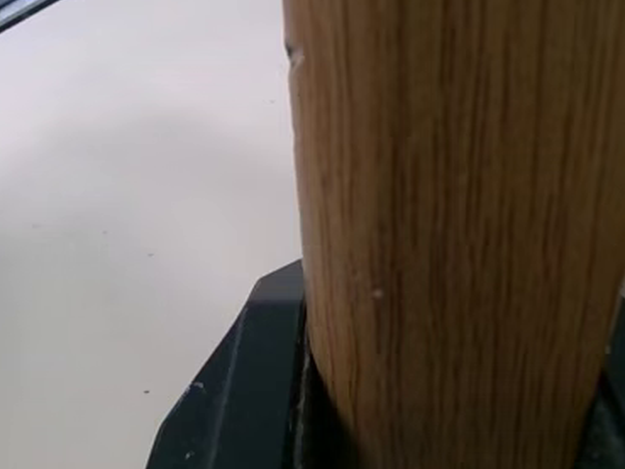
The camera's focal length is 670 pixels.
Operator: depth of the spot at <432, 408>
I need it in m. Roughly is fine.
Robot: 0.06 m.
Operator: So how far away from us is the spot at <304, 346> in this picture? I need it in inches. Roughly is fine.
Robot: 3 in.
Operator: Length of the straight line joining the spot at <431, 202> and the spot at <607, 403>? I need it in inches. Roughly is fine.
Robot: 1 in.
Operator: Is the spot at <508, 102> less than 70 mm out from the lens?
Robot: Yes.
